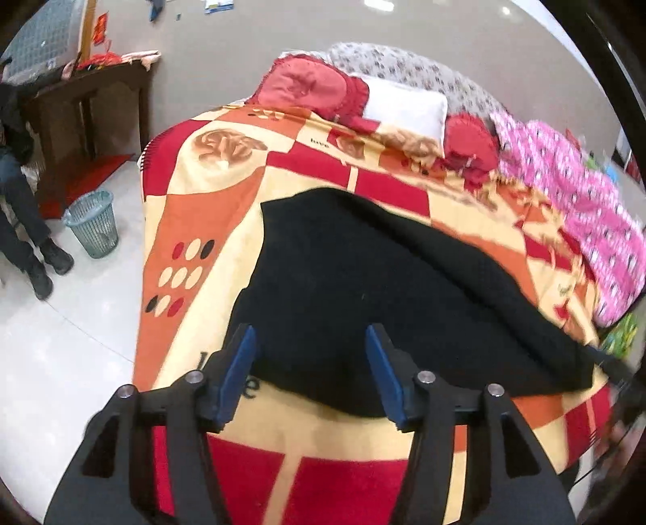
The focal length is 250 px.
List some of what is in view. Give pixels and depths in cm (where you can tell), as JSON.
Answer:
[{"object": "pillows", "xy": [404, 103], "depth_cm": 70.8}, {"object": "black pants", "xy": [376, 291], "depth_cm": 22.7}, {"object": "waste basket", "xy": [95, 224]}]

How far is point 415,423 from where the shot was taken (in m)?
0.061

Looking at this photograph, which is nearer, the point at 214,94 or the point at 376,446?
the point at 376,446

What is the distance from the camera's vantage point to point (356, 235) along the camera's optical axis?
26.8 cm

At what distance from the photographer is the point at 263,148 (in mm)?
493

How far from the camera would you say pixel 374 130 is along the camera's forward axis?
693 mm

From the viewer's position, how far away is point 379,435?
158mm

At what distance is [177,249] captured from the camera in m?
0.377

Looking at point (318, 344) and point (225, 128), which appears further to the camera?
point (225, 128)

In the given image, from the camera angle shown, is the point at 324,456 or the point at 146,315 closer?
the point at 324,456

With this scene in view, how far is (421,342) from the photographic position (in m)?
0.198

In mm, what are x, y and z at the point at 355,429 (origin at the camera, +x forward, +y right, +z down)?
(160, 35, 128)

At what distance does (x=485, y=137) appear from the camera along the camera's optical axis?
0.716 metres

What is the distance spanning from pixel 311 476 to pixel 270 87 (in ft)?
3.357

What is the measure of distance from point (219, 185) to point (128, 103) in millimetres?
1625

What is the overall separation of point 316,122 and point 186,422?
81.7cm

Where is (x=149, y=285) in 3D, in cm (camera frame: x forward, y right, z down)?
(35.2, -26.7, 3.5)

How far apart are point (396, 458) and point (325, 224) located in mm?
245
